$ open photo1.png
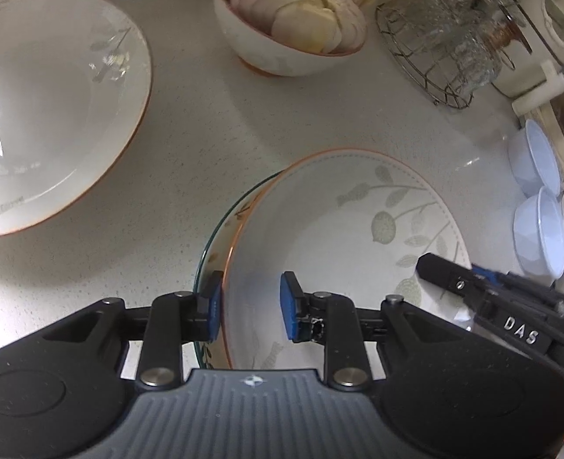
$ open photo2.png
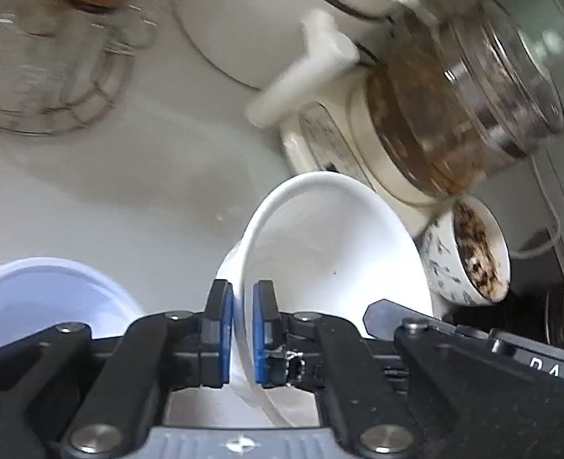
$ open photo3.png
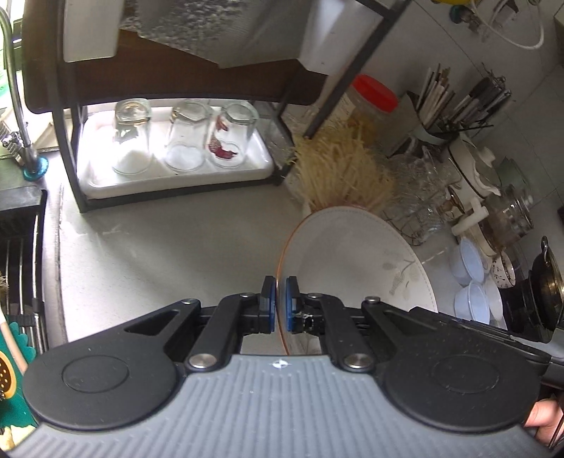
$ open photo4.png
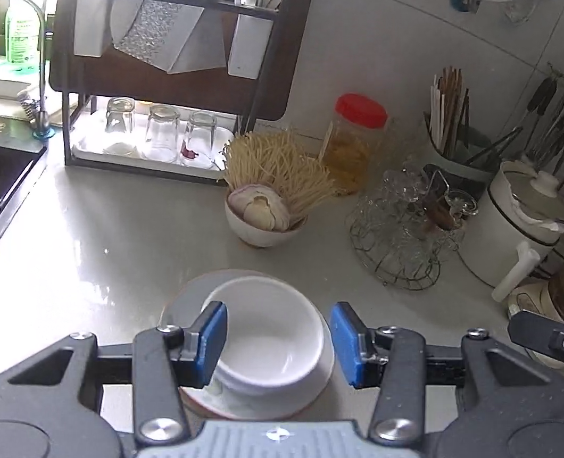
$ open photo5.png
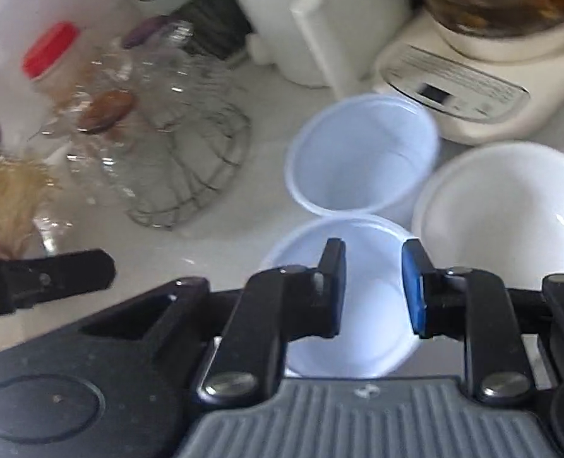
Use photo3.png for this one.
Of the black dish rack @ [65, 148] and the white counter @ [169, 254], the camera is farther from the white counter.
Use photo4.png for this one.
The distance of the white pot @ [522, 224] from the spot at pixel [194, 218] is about 51.9 centimeters.
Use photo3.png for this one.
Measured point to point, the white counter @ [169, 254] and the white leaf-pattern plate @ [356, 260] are 19.5 centimeters apart.
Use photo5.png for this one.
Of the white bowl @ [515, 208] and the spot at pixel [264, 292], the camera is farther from the white bowl @ [515, 208].
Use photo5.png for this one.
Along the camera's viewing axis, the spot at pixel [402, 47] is 39.3 centimeters out.
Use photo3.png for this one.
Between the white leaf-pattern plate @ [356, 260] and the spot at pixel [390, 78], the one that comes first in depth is the white leaf-pattern plate @ [356, 260].
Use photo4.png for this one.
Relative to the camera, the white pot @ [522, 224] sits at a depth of 56.6 centimeters.
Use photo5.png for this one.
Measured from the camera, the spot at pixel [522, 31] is 29.6 centimeters away.
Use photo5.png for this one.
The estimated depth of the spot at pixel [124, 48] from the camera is 43.8 centimeters.
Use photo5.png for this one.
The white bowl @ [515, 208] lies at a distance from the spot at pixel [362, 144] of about 14.2 centimeters.
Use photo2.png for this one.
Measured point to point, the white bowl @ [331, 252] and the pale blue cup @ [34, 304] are 16.6 centimeters apart.
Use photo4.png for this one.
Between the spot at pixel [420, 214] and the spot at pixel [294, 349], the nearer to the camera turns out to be the spot at pixel [294, 349].
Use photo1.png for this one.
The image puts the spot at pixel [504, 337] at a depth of 14.8 centimeters.
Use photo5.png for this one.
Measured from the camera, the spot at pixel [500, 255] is 29.0 centimeters away.
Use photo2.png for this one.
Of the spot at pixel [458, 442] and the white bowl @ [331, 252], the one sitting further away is the white bowl @ [331, 252].
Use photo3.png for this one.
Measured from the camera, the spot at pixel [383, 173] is 36.3 centimeters away.
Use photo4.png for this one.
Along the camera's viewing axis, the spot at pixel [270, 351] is 40.4 centimeters out.
